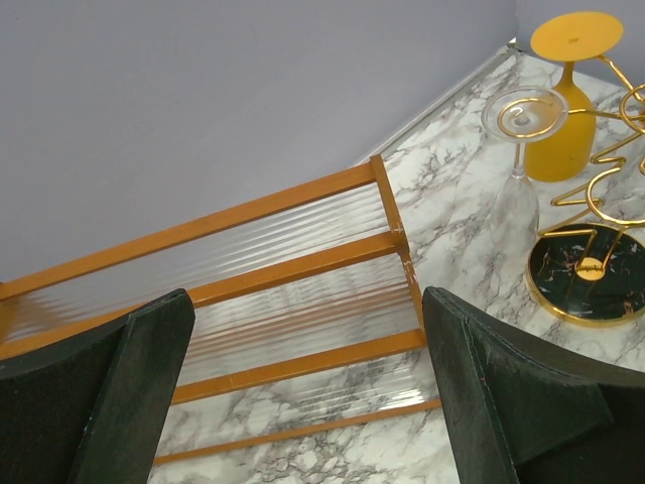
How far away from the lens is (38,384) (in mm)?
69

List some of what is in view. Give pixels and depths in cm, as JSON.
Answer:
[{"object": "wooden shelf", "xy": [291, 266], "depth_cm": 36.3}]

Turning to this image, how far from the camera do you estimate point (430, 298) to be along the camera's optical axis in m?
0.142

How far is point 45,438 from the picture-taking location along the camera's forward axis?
2.77 inches

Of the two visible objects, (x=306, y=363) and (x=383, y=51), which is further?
(x=383, y=51)

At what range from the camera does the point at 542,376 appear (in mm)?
70

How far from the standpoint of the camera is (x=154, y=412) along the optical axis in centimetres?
11.5

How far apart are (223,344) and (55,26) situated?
1.609 ft

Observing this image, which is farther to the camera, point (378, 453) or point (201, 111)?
point (201, 111)

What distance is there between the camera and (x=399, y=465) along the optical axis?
50.3 cm

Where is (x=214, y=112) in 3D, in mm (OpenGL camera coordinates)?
(-166, 200, -585)

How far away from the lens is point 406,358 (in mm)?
571

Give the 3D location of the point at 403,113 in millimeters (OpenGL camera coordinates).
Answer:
(159, 275, -810)

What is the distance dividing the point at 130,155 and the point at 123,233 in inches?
5.17

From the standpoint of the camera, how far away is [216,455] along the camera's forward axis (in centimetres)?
58.3

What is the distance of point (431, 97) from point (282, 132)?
0.356m

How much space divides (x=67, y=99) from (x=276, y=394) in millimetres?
486

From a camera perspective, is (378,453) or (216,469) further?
(216,469)
